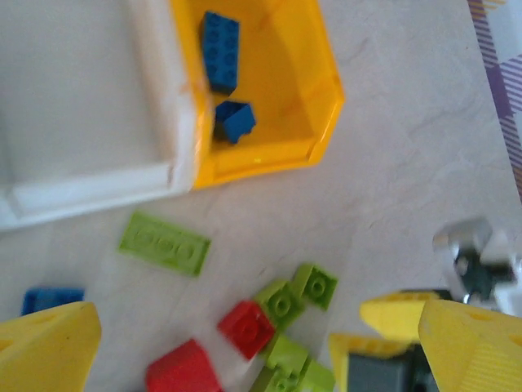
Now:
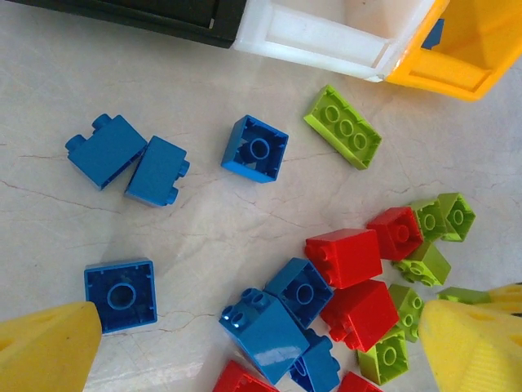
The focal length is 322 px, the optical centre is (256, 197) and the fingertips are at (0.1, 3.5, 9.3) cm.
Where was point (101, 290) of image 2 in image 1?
out of view
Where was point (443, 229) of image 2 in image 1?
[301, 307]
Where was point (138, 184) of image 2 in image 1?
out of view
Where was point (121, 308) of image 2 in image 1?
out of view
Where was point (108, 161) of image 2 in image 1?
out of view
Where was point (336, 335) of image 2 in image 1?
out of view
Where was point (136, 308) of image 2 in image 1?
out of view
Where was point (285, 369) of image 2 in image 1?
out of view
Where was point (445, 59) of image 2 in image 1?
[254, 148]
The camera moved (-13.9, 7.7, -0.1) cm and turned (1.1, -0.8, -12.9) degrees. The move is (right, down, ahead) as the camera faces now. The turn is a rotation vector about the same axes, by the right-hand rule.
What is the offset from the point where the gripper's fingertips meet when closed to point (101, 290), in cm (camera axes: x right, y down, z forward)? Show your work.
Same point in image 1: out of view, so can't triangulate
Estimated depth ~ 15.5 cm
Right of the camera = (x - centre x) * depth / focal length = (101 - 256) * 15.5 / 322 = -7.5 cm
Down from the camera = (y - centre y) * depth / focal length = (290 - 197) * 15.5 / 322 = 4.5 cm
Offset = (right, down, depth) - fingertips = (-7.5, 4.5, 15.5) - (0.1, 3.5, 9.3) = (-7.6, 1.0, 6.2) cm
Would the fingertips close on that exact spot? no
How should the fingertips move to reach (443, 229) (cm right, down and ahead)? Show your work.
Same point in image 1: (301, 307)
Lens distortion: small
With the camera's turn undone = (301, 307) rotated by (-1.1, 0.8, 12.9) degrees = (279, 322)
Disparity in x = 279 - 443 = -164 px
Pixels from centre = 279 - 256 = 23 px
Depth = (focal length * move right - pixels from centre * move ahead) / disparity = (322 * (-13.9) - 23 * (-0.1)) / (-164) = (-4475.8 - (-2.3)) / (-164) = -4473.5 / (-164) = 27.3 cm
Right of the camera ~ 16.1 cm
Down from the camera ~ 2.8 cm
Offset = (right, down, depth) - fingertips = (16.1, 2.8, 27.3) - (0.1, 3.5, 9.3) = (16.0, -0.7, 18.0) cm
Would the fingertips close on that exact spot? no
